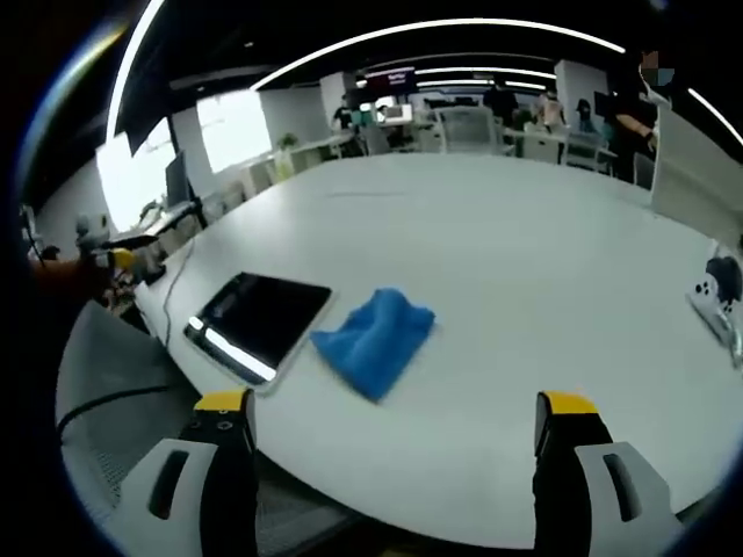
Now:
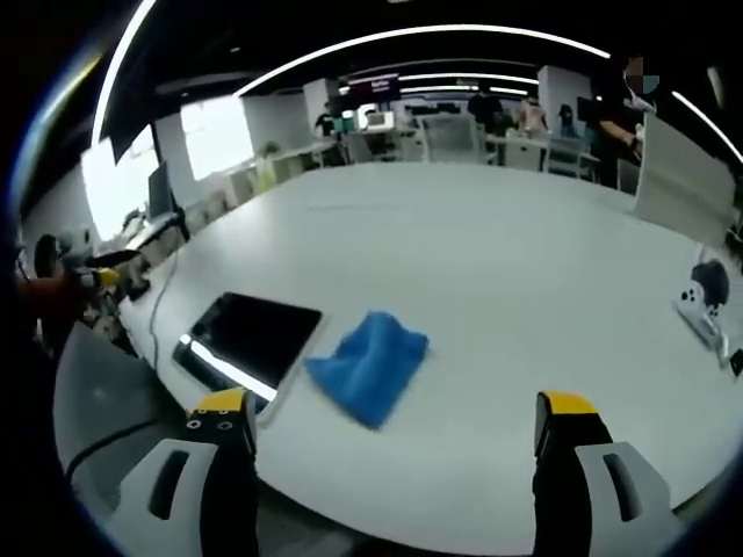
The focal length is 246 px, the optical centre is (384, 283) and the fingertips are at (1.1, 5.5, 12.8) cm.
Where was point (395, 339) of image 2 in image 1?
[401, 314]
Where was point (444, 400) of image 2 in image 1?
[448, 377]
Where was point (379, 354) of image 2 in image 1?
[385, 328]
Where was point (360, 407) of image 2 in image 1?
[362, 379]
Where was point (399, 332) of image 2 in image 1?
[406, 307]
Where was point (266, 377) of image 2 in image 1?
[273, 352]
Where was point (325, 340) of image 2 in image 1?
[333, 315]
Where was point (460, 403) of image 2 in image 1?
[464, 380]
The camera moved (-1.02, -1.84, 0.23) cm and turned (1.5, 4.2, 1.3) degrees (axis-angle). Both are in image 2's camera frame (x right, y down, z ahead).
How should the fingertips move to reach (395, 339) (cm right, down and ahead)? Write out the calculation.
In image 1: (401, 314)
Lens distortion: small
With the camera's turn undone = (401, 314) rotated by (-1.5, -4.2, -1.3) degrees = (384, 320)
Disparity in y = 320 − 339 = -19 px
Pixels from centre = 320 − 283 = 37 px
Depth = (focal length × move down − pixels from centre × move ahead) ÷ disparity = (246 × (-1.84) − 37 × 0.23) ÷ (-19) = (-452.64 − 8.51) ÷ (-19) = -461.15 ÷ (-19) = 24.3 cm
Right of the camera = (x − centre x) × depth ÷ focal length = (395 − 384) × 24.3 ÷ 246 = 1.1 cm
Down from the camera = (y − centre y) × depth ÷ focal length = (339 − 283) × 24.3 ÷ 246 = 5.5 cm
Offset = (right, down, depth) − fingertips = (1.1, 5.5, 24.3) − (1.1, 5.5, 12.8) = (0.0, 0.0, 11.5) cm
Between the fingers? no
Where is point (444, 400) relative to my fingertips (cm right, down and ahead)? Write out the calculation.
In image 1: (448, 377)
Lens distortion: too large to triangulate
Depth ≈ 19.6 cm
Right of the camera ≈ 5.3 cm
Down from the camera ≈ 10.4 cm
Offset = (right, down, depth) − fingertips = (5.3, 10.4, 19.6) − (1.1, 5.5, 12.8) = (4.2, 4.9, 6.8) cm
Between the fingers? no
